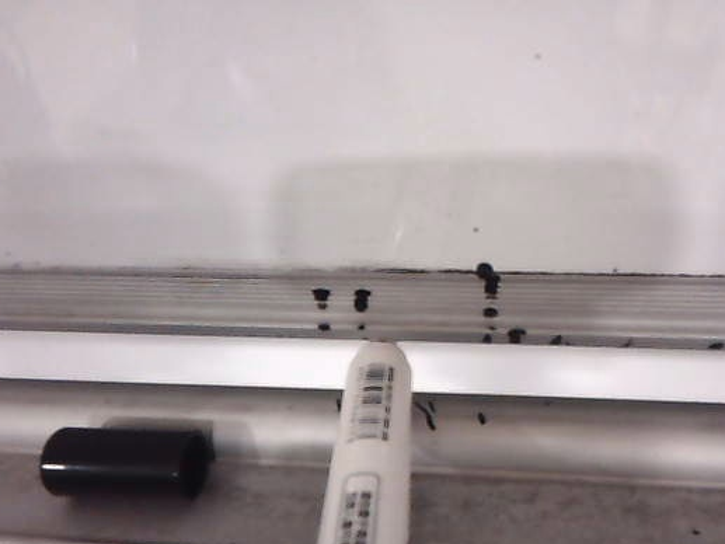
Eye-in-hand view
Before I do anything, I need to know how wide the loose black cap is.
Approx. 1.3 centimeters.
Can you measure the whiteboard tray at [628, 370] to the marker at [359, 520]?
Approx. 7.3 centimeters.
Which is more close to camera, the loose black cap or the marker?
The marker.
